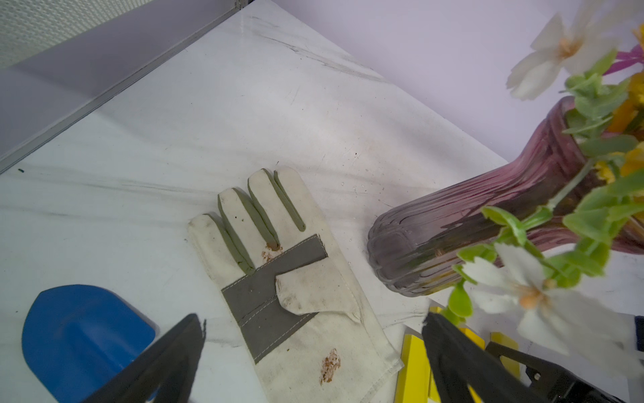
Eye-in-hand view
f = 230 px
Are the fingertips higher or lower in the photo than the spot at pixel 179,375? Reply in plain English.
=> The fingertips are higher in the photo.
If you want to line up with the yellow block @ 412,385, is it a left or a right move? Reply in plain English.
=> For alignment with the yellow block @ 412,385, the direction of travel is right.
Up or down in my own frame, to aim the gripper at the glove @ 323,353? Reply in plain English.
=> For pointing at the glove @ 323,353, the required vertical shift in the tool frame is down.
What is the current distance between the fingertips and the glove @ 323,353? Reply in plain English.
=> From the end effector fingertips to the glove it is 17.4 cm.
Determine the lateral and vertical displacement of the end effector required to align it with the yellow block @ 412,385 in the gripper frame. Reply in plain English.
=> The sideways and vertical offset from the gripper's axis to the yellow block @ 412,385 is 10.3 cm right and 18.7 cm down.
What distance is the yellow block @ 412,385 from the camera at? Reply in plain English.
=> By my estimate, the yellow block @ 412,385 is 24.2 cm from the camera.
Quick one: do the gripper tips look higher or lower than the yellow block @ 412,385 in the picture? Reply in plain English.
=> The gripper tips are higher in the picture.
